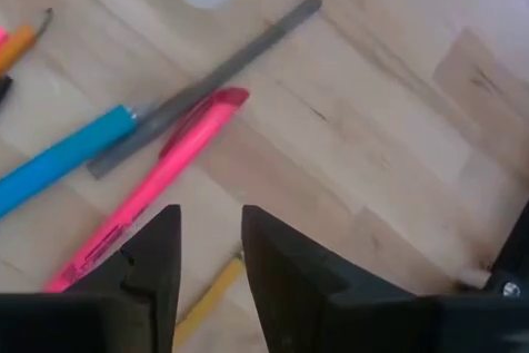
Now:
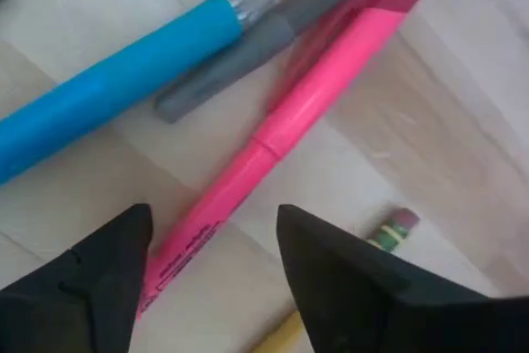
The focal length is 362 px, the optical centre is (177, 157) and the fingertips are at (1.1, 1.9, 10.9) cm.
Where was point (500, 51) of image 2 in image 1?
[304, 123]
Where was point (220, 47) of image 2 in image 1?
[123, 133]
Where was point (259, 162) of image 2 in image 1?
[149, 191]
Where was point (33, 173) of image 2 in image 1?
[13, 212]
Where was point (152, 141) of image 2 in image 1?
[86, 190]
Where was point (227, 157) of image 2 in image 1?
[129, 193]
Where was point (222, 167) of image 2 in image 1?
[126, 199]
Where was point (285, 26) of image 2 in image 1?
[163, 117]
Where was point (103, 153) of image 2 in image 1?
[57, 198]
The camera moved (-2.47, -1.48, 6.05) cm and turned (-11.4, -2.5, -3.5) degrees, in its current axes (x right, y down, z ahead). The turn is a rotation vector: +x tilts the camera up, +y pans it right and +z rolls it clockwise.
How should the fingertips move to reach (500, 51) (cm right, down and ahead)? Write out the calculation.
Same point in image 1: (304, 123)
Lens distortion: small
Without the rotation = (304, 123) rotated by (11.4, 2.5, 3.5) degrees = (332, 56)
Disparity in x = 332 − 500 = -168 px
Pixels from centre = 332 − 177 = 155 px
Depth = (focal length × move right − pixels from centre × move ahead) / disparity = (362 × (-2.47) − 155 × 6.05) / (-168) = (-894.14 − 937.75) / (-168) = -1831.89 / (-168) = 10.9 cm
Right of the camera ≈ 9.9 cm
Down from the camera ≈ -3.2 cm
From the fingertips = (right, down, depth) − fingertips = (9.9, -3.2, 10.9) − (1.1, 1.9, 10.9) = (8.8, -5.1, 0.0) cm
Between the fingers? no
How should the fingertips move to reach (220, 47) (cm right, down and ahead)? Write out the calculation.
Same point in image 1: (123, 133)
Lens distortion: small
Without the rotation = (123, 133) rotated by (11.4, 2.5, 3.5) degrees = (141, 56)
Disparity in x = 141 − 220 = -79 px
Pixels from centre = 141 − 177 = -36 px
Depth = (focal length × move right − pixels from centre × move ahead) / disparity = (362 × (-2.47) − (-36) × 6.05) / (-79) = (-894.14 − (-217.8)) / (-79) = -676.34 / (-79) = 8.6 cm
Right of the camera = (x − centre x) × depth / focal length = (220 − 177) × 8.6 / 362 = 1.0 cm
Down from the camera = (y − centre y) × depth / focal length = (47 − 157) × 8.6 / 362 = -2.6 cm
From the fingertips = (right, down, depth) − fingertips = (1.0, -2.6, 8.6) − (1.1, 1.9, 10.9) = (-0.1, -4.5, -2.3) cm
Between the fingers? no
